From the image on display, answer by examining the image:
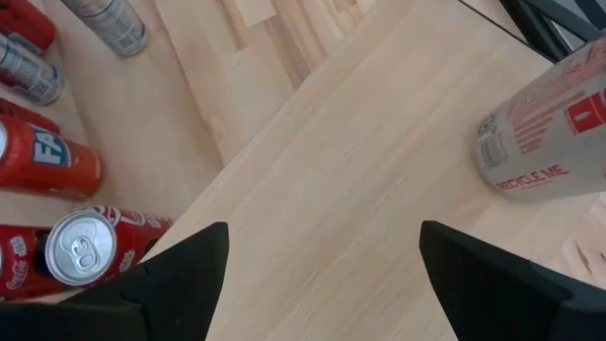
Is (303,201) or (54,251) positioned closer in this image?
(303,201)

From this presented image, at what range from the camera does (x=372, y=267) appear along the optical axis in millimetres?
204

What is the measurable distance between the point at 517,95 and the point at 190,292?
18.8 centimetres

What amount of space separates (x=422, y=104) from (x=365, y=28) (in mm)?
69

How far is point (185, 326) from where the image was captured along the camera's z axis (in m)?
0.074

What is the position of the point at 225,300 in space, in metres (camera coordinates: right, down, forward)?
(-0.049, 0.081, 0.202)

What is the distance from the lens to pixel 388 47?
0.776 ft

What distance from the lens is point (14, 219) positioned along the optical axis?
1.203 feet

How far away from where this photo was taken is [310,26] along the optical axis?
16.06 inches

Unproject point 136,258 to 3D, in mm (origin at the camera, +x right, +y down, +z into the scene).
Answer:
(-131, 69, 253)

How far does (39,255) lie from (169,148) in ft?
0.538

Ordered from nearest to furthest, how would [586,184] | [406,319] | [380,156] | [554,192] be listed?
[586,184] → [554,192] → [406,319] → [380,156]

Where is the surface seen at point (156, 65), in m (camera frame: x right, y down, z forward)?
(-0.181, -0.130, 0.403)

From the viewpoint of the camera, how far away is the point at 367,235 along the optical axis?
0.208 m

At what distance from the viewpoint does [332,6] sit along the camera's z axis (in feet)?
1.356

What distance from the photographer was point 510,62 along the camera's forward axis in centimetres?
23.1

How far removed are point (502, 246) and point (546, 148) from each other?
8.0 centimetres

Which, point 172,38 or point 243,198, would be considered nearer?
point 243,198

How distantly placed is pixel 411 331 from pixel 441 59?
0.596ft

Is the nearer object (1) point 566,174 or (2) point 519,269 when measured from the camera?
(2) point 519,269

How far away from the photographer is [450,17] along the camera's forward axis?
0.240 metres

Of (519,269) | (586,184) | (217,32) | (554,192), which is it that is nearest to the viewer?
(519,269)

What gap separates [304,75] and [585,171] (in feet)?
0.989
